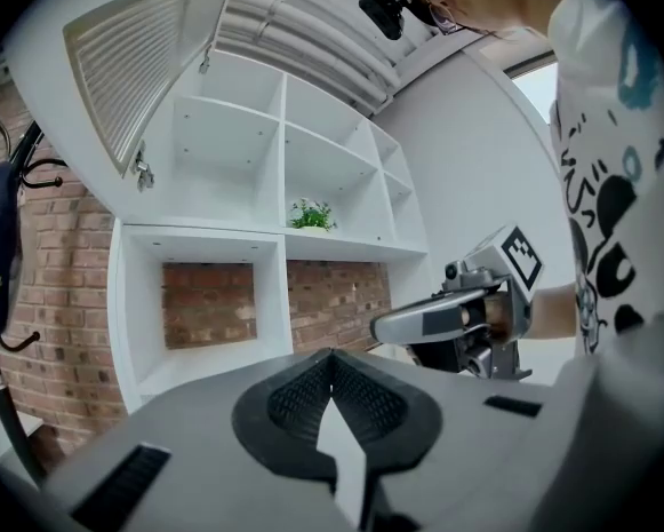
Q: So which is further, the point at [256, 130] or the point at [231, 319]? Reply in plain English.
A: The point at [231, 319], by depth.
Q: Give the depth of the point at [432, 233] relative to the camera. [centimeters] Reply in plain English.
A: It's roughly 103.4 cm from the lens.
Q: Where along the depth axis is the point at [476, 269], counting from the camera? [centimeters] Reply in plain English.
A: It's 15.6 cm away.
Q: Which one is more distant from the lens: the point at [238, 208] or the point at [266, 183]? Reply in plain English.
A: My answer is the point at [238, 208].
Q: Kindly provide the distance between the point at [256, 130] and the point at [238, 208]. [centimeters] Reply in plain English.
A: Just about 24.0 cm.
